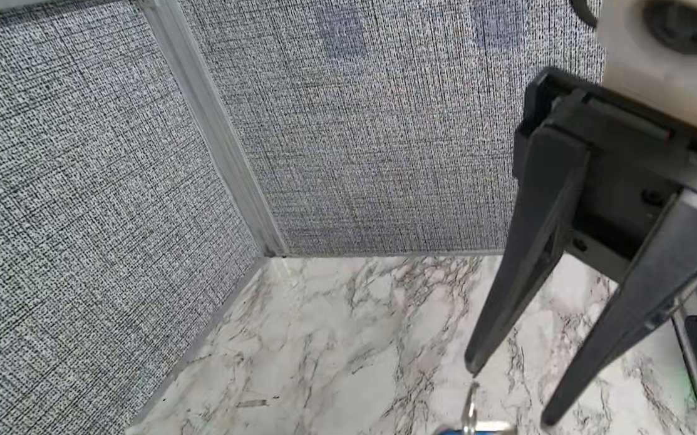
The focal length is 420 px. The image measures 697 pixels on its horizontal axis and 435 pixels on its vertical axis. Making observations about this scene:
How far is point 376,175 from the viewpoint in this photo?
779mm

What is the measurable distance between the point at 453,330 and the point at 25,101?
1.902 feet

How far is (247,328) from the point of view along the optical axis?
2.418 ft

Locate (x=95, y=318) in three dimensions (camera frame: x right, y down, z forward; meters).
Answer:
(-0.319, 0.127, 0.662)

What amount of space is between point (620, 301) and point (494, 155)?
0.594 m

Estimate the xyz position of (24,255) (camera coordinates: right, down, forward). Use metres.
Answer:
(-0.356, 0.042, 0.601)

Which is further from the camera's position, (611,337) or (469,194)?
(469,194)

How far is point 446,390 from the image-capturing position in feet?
1.686

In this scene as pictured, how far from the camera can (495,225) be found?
2.409 feet

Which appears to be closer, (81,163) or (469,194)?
(81,163)

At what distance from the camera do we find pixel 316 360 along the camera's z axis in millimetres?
633

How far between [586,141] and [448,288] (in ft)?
1.819

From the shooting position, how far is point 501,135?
64.5 cm

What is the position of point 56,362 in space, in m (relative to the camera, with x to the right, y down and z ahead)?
(-0.339, 0.167, 0.619)

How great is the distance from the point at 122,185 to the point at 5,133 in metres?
0.136

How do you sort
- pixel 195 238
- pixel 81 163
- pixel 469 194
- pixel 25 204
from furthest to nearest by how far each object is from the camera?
pixel 195 238, pixel 469 194, pixel 81 163, pixel 25 204

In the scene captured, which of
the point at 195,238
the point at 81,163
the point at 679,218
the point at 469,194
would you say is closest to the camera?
the point at 679,218

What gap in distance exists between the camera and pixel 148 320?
72.4cm

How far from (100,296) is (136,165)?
0.591ft

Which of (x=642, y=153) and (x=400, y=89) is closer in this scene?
(x=642, y=153)

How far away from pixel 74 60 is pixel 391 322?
0.522 metres

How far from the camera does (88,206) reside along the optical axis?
66.4cm

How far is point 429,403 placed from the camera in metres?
0.508
